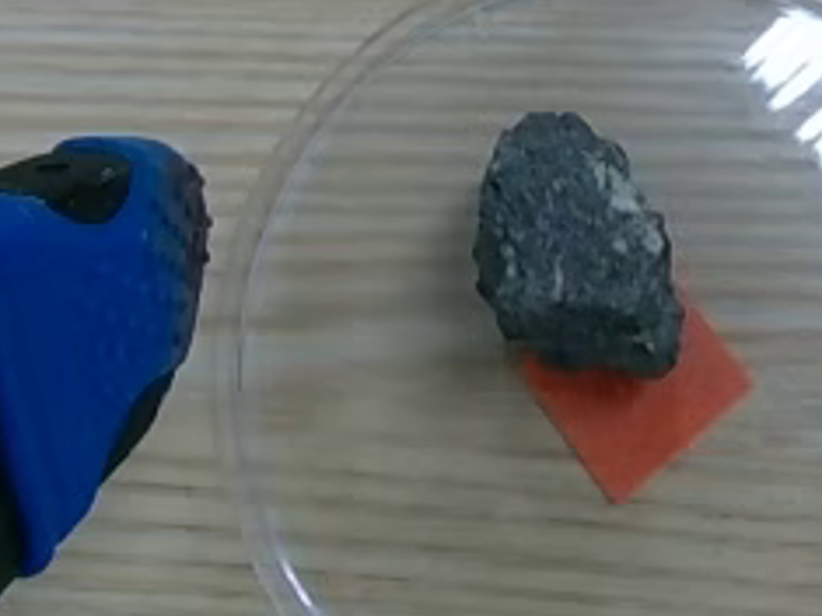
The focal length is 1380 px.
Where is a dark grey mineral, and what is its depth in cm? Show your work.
Position in the image: (571, 253)
Opposite edges: (570, 369), (593, 132)
Size in the image = sqrt((593 - 570)**2 + (369 - 132)**2) = 238 px
Physical size ~ 2.6 cm
Distance from the camera = focal length * physical size / size in the image = 1380 * 2.6 / 238 = 15.1 cm
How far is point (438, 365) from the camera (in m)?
0.158
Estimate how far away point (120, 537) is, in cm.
15.3
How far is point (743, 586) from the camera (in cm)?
15.6
